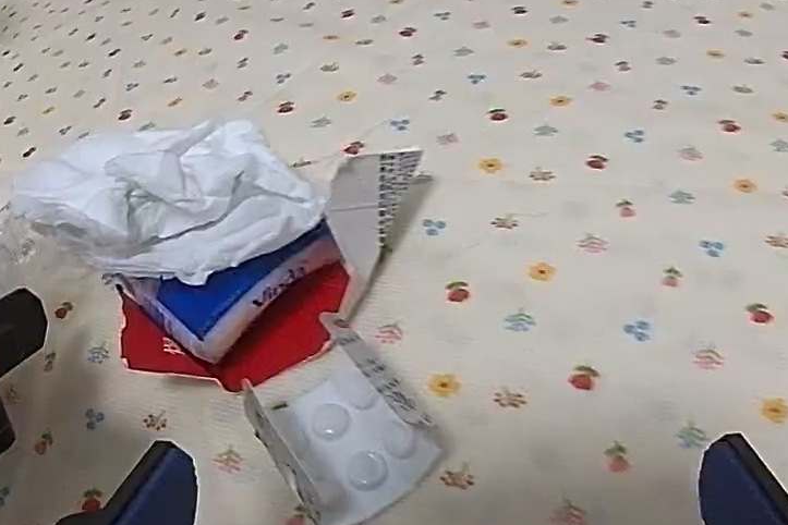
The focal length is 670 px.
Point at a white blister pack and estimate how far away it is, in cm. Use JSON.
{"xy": [350, 443], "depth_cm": 16.7}
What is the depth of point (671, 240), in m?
0.202
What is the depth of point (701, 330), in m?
0.178
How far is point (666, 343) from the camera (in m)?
0.177
